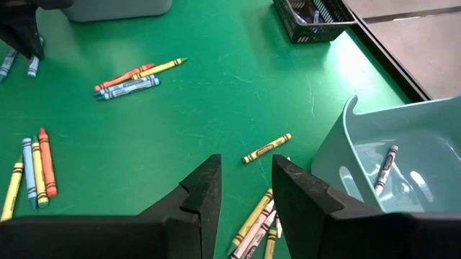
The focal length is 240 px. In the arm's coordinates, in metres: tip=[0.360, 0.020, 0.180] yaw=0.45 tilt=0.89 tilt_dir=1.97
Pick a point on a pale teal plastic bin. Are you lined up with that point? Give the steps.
Pale teal plastic bin: pixel (418, 126)
Going straight down, the gripper lands at: (228, 224)
Gap right in the image ~ 0.285 m
Gap up in the image ~ 0.138 m
Image right, in the arm's axes = (cos(yaw), sin(yaw)) = (cos(0.45), sin(0.45)) = (0.900, 0.435)
Image up, in the arm's axes = (-sin(yaw), cos(yaw)) = (-0.435, 0.900)
Move = gap right * image right + gap up * image up = 0.285 * (0.900, 0.435) + 0.138 * (-0.435, 0.900) = (0.196, 0.248) m
New position = tip + move = (0.360, 0.020) + (0.196, 0.248) = (0.556, 0.268) m
Length of the move = sqrt(0.196**2 + 0.248**2) = 0.316 m
Lined up (within 0.02 m)? 0.316 >= 0.02, so no
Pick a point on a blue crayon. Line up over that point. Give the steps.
Blue crayon: pixel (26, 141)
Going straight down, the gripper lands at: (228, 224)
Gap right in the image ~ -0.246 m
Gap up in the image ~ 0.088 m
Image right, in the arm's axes = (cos(yaw), sin(yaw)) = (cos(0.45), sin(0.45)) = (0.900, 0.435)
Image up, in the arm's axes = (-sin(yaw), cos(yaw)) = (-0.435, 0.900)
Move = gap right * image right + gap up * image up = -0.246 * (0.900, 0.435) + 0.088 * (-0.435, 0.900) = (-0.260, -0.028) m
New position = tip + move = (0.360, 0.020) + (-0.260, -0.028) = (0.100, -0.008) m
Length of the move = sqrt((-0.260)**2 + (-0.028)**2) = 0.262 m
Lined up before moving (within 0.02 m)? 0.262 >= 0.02, so no
